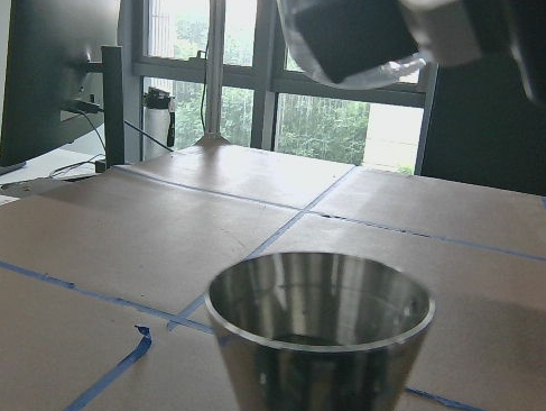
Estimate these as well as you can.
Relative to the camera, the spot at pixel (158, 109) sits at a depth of one hundred twenty-six centimetres.
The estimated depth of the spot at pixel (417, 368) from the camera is forty-eight centimetres.
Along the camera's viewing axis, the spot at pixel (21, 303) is fifty-three centimetres out.
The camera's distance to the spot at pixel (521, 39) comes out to ten centimetres.
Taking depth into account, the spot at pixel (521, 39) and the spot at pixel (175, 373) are forty-one centimetres apart.
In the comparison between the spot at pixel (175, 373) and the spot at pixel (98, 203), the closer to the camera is the spot at pixel (175, 373).
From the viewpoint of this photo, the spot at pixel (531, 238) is eighty-five centimetres away.
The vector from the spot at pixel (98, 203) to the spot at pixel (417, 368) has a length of fifty-six centimetres.
